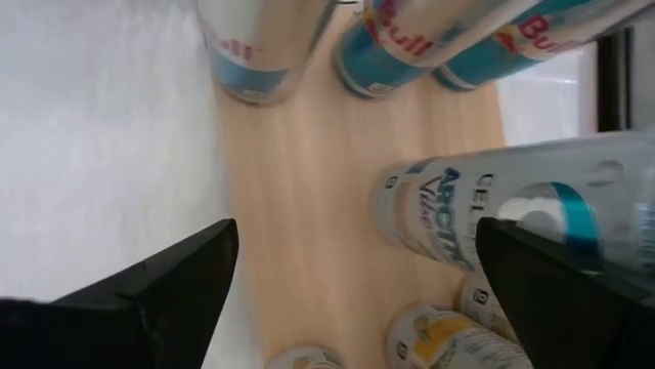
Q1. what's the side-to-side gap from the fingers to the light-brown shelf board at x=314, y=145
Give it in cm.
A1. left 1.7 centimetres

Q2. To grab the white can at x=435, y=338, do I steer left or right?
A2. right

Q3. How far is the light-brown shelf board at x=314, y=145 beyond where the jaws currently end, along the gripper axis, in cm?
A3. about 10.7 centimetres

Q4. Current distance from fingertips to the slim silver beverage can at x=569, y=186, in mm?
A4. about 62 millimetres

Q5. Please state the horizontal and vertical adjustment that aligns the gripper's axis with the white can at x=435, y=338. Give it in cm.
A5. right 5.0 centimetres, down 8.6 centimetres

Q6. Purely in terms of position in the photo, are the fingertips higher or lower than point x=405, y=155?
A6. lower

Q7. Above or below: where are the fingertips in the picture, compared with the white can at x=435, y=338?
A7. above

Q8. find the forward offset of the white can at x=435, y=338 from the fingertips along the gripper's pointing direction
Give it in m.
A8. about 0.044 metres

